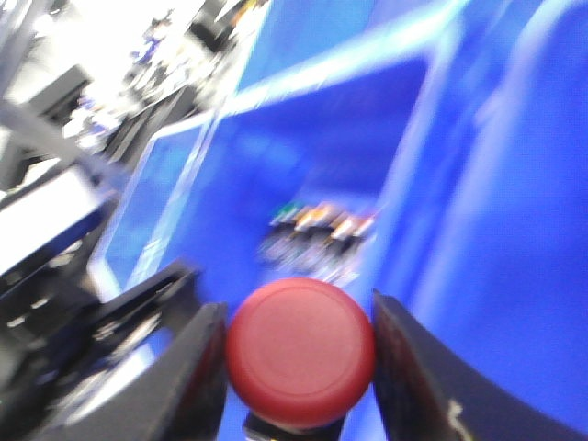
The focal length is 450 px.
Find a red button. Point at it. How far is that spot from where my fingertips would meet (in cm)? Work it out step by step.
Where the fingertips would meet: at (300, 333), depth ≈ 11.7 cm
Red button: at (300, 358), depth ≈ 10.3 cm
Forward = object depth − fingertip depth = 10.3 − 11.7 = -1.4 cm
Right of the fingertips ≈ 0.0 cm
Down from the fingertips ≈ 0.2 cm
Distance = √(forward² + right² + down²) = √((-1.4)² + 0.0² + 0.2²) = 1.4 cm
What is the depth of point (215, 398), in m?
0.097
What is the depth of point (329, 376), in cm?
10.1
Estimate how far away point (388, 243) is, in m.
0.234
